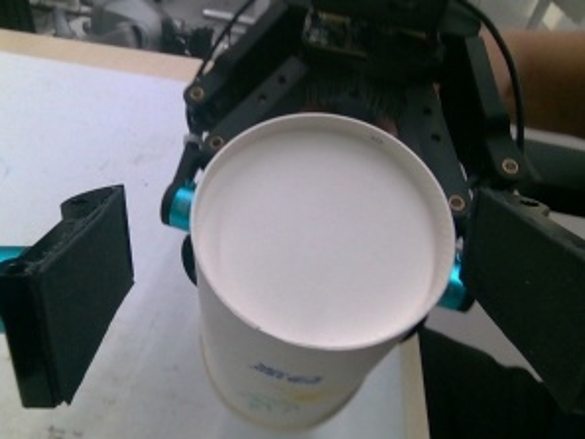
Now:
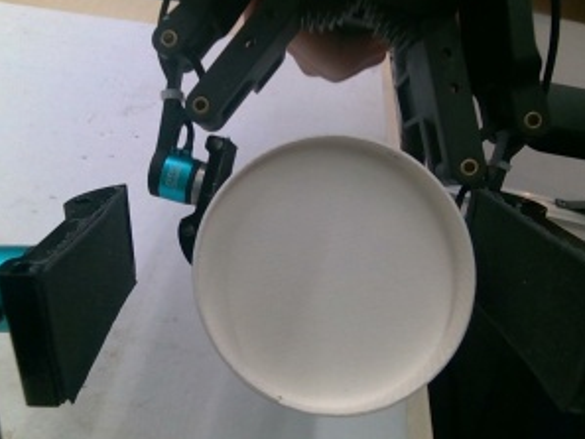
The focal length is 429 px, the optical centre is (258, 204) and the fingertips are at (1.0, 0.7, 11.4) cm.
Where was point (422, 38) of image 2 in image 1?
[407, 103]
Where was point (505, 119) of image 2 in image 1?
[486, 171]
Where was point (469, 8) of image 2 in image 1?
[446, 82]
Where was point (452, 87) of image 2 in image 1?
[433, 138]
